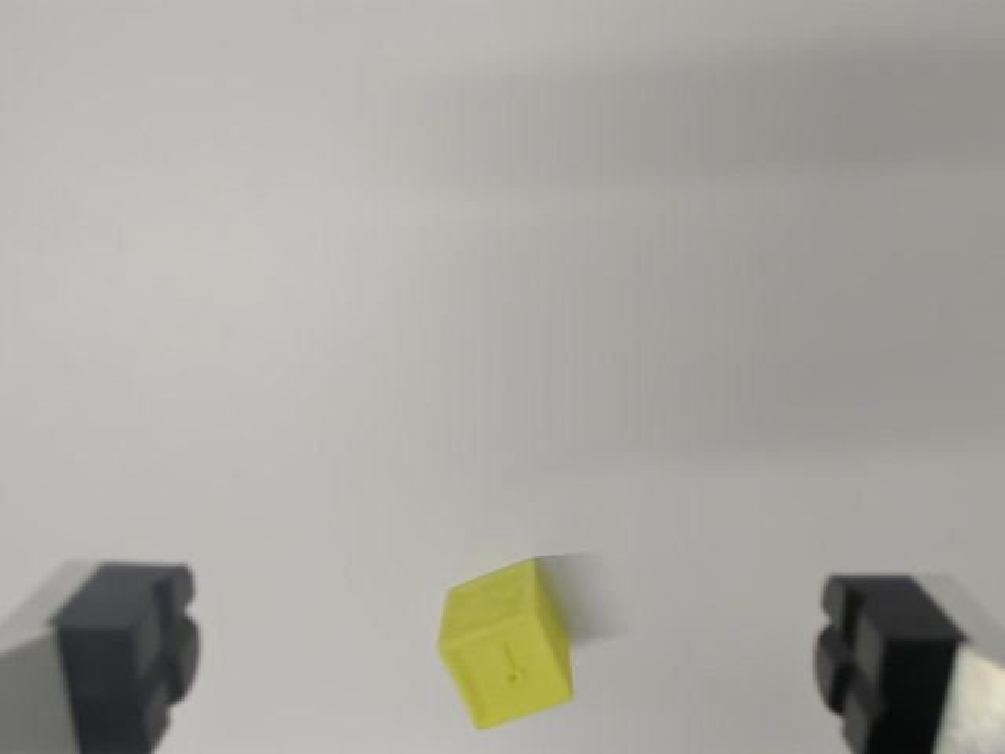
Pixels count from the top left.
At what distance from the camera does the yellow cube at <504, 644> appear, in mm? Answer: Around 403mm.
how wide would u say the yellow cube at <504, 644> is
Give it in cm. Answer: Around 6.5cm.
